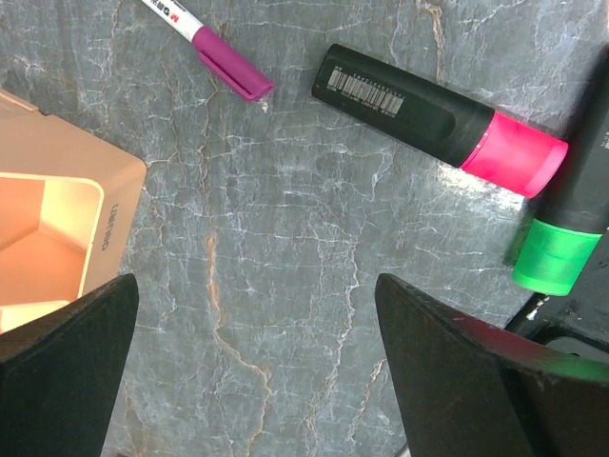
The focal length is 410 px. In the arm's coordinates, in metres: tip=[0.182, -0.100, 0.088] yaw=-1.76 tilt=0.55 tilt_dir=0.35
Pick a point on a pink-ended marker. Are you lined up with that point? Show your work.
Pink-ended marker: pixel (220, 57)
Where the gripper would land: (301, 206)
Error right in the image ≈ -0.038 m
Error up in the image ≈ 0.074 m
Image right, in the arm's axes = (cos(yaw), sin(yaw)) = (cos(-1.76), sin(-1.76)) = (-0.188, -0.982)
Image up, in the arm's axes = (-sin(yaw), cos(yaw)) = (0.982, -0.188)
Move = error right * image right + error up * image up = -0.038 * (-0.188, -0.982) + 0.074 * (0.982, -0.188) = (0.080, 0.023) m
New position = tip + move = (0.182, -0.100) + (0.080, 0.023) = (0.262, -0.077) m
Distance to move = sqrt(0.080^2 + 0.023^2) = 0.083 m
Lined up (within 0.02 m)? 0.083 >= 0.02, so no
